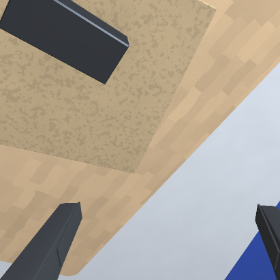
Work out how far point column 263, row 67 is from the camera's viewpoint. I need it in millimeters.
Roughly 312 millimeters.

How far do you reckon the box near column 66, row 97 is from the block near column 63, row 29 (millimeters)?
Roughly 59 millimeters.

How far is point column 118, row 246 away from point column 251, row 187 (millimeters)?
Roughly 227 millimeters.

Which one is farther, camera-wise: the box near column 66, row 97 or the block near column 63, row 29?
The box.

